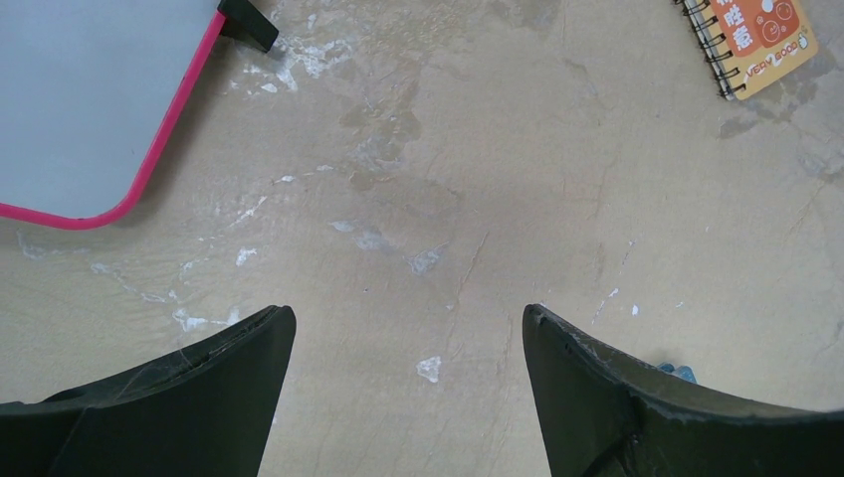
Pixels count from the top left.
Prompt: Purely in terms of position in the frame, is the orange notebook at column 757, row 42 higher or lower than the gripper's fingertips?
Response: higher

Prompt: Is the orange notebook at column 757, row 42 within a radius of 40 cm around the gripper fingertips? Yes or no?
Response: yes

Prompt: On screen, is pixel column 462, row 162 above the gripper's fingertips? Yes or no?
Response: yes

